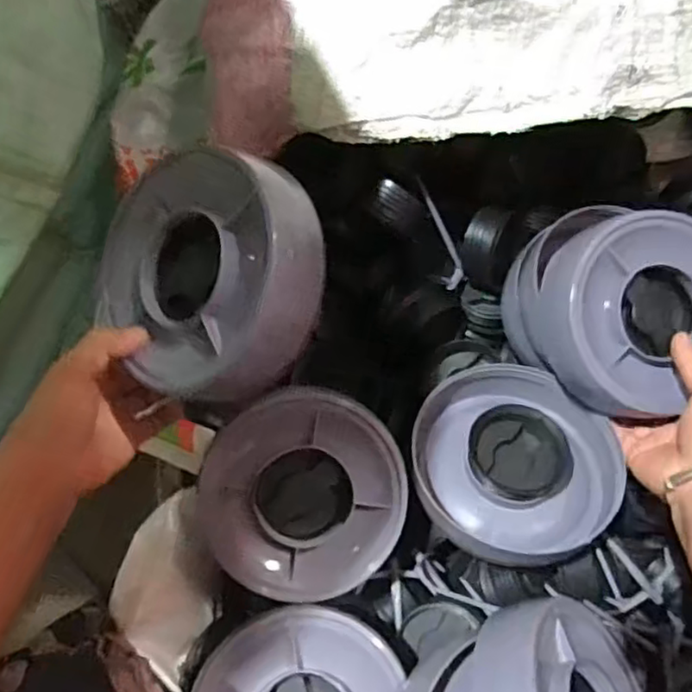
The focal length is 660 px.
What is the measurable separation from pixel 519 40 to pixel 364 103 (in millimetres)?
125

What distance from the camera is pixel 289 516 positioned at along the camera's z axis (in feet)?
1.617

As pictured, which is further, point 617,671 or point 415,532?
point 415,532

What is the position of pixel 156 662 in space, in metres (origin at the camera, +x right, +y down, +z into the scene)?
(-0.138, 0.230, 0.478)

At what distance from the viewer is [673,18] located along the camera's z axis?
1.591ft

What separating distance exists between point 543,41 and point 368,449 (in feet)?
1.079

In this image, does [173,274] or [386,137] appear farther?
[386,137]

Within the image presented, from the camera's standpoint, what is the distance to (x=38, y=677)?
0.353 meters

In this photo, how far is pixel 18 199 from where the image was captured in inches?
17.34

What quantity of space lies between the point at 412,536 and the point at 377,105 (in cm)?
34.6

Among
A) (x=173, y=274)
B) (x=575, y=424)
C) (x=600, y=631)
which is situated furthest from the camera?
(x=575, y=424)

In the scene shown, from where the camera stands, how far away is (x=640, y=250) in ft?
1.613

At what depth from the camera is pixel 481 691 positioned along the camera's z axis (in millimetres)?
402

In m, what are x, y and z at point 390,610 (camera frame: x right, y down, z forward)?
(0.036, 0.217, 0.540)

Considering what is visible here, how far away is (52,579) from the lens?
0.636 metres

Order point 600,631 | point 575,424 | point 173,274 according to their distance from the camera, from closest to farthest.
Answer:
point 173,274, point 600,631, point 575,424

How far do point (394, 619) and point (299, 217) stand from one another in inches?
13.37

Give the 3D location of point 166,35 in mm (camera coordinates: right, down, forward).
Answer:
(-195, -337, 714)

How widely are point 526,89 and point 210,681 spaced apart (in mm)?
480

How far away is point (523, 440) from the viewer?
0.524 m

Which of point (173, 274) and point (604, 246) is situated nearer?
point (173, 274)

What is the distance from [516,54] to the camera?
49.1cm

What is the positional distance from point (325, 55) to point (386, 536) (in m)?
0.358
